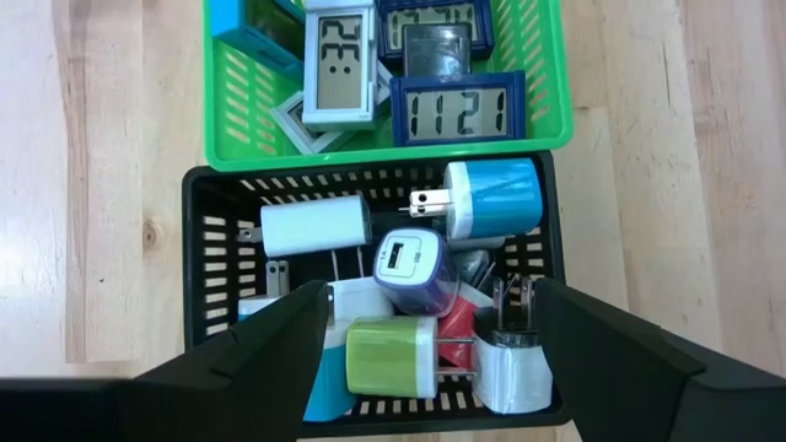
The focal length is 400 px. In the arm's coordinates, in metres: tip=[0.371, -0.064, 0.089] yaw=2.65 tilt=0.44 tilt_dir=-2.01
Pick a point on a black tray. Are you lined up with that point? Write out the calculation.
Black tray: pixel (210, 265)
Spot straight below the gripper: (426, 284)
Error right in the picture ≈ -0.096 m
Error up in the picture ≈ 0.008 m
Picture right, in the arm's axes = (cos(yaw), sin(yaw)) = (cos(2.65), sin(2.65)) = (-0.882, 0.472)
Picture up, in the arm's axes = (-sin(yaw), cos(yaw)) = (-0.472, -0.882)
Move = error right × picture right + error up × picture up = -0.096 × (-0.882, 0.472) + 0.008 × (-0.472, -0.882) = (0.081, -0.052) m
Target = tip + move = (0.371, -0.064) + (0.081, -0.052) = (0.452, -0.116) m
Length of the move = √(0.081² + (-0.052)²) = 0.096 m
Lined up (within 0.02 m)? 0.096 ≥ 0.02, so no
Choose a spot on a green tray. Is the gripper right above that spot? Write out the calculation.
Green tray: pixel (240, 111)
Spot straight below the gripper: (426, 284)
Error right in the picture ≈ -0.085 m
Error up in the picture ≈ 0.079 m
Picture right, in the arm's axes = (cos(yaw), sin(yaw)) = (cos(2.65), sin(2.65)) = (-0.882, 0.472)
Picture up, in the arm's axes = (-sin(yaw), cos(yaw)) = (-0.472, -0.882)
Move = error right × picture right + error up × picture up = -0.085 × (-0.882, 0.472) + 0.079 × (-0.472, -0.882) = (0.038, -0.110) m
Target = tip + move = (0.371, -0.064) + (0.038, -0.110) = (0.409, -0.174) m
Length of the move = √(0.038² + (-0.110)²) = 0.116 m
Lined up (within 0.02 m)? 0.116 ≥ 0.02, so no
